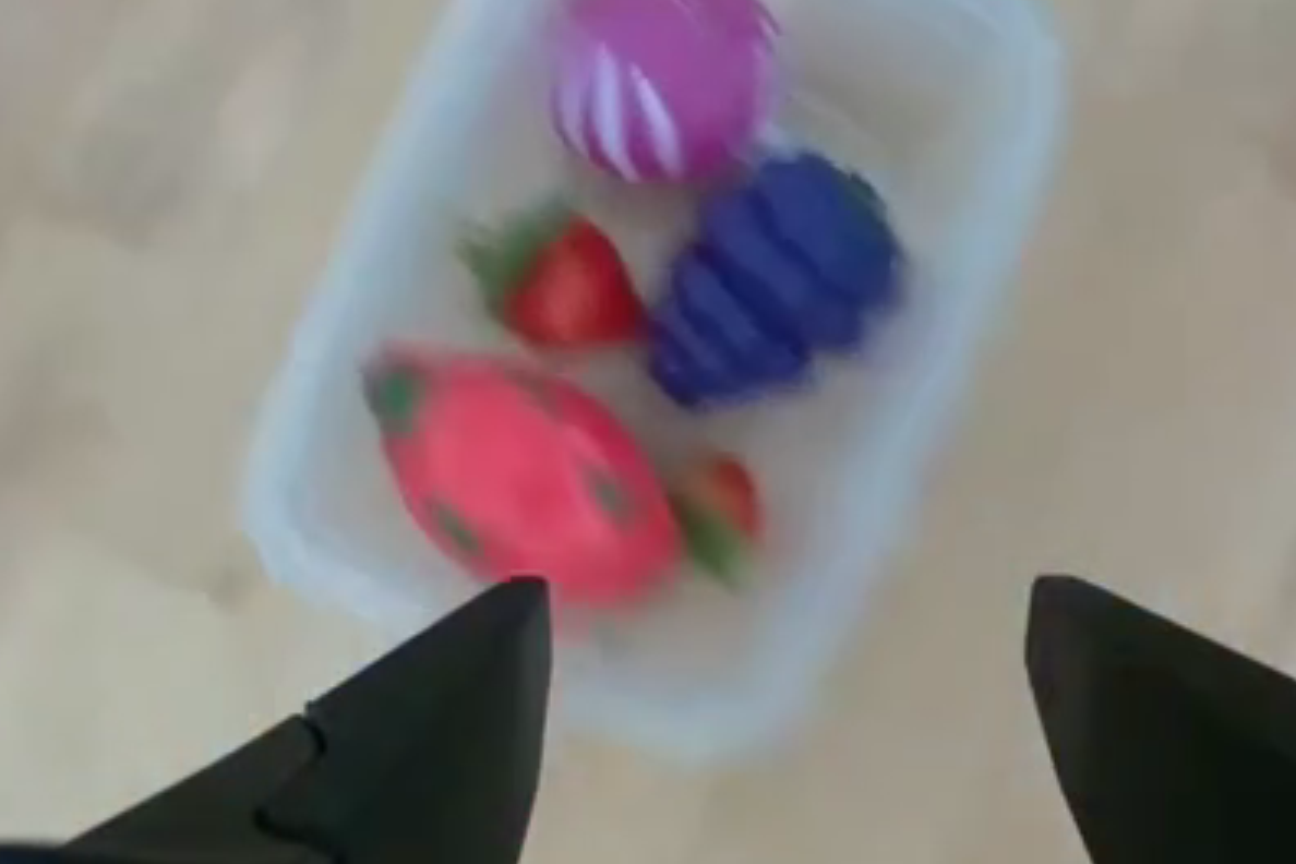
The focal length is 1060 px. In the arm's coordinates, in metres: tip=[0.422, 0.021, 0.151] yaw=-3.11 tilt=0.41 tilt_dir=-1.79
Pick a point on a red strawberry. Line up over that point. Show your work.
Red strawberry: pixel (551, 273)
Spot straight below the gripper: (688, 557)
Offset right in the image ≈ -0.031 m
Offset up in the image ≈ 0.063 m
Image right, in the arm's axes = (cos(yaw), sin(yaw)) = (cos(-3.11), sin(-3.11)) = (-1.000, -0.032)
Image up, in the arm's axes = (-sin(yaw), cos(yaw)) = (0.032, -1.000)
Move = offset right × image right + offset up × image up = -0.031 × (-1.000, -0.032) + 0.063 × (0.032, -1.000) = (0.033, -0.062) m
Goal = tip + move = (0.422, 0.021) + (0.033, -0.062) = (0.455, -0.041) m
Length of the move = √(0.033² + (-0.062)²) = 0.070 m
Lined up before the move (within 0.02 m)? 0.070 ≥ 0.02, so no
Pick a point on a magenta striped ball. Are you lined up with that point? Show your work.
Magenta striped ball: pixel (669, 34)
Spot straight below the gripper: (688, 557)
Offset right in the image ≈ -0.007 m
Offset up in the image ≈ 0.108 m
Image right, in the arm's axes = (cos(yaw), sin(yaw)) = (cos(-3.11), sin(-3.11)) = (-1.000, -0.032)
Image up, in the arm's axes = (-sin(yaw), cos(yaw)) = (0.032, -1.000)
Move = offset right × image right + offset up × image up = -0.007 × (-1.000, -0.032) + 0.108 × (0.032, -1.000) = (0.010, -0.108) m
Goal = tip + move = (0.422, 0.021) + (0.010, -0.108) = (0.432, -0.087) m
Length of the move = √(0.010² + (-0.108)²) = 0.108 m
Lined up (within 0.02 m)? 0.108 ≥ 0.02, so no
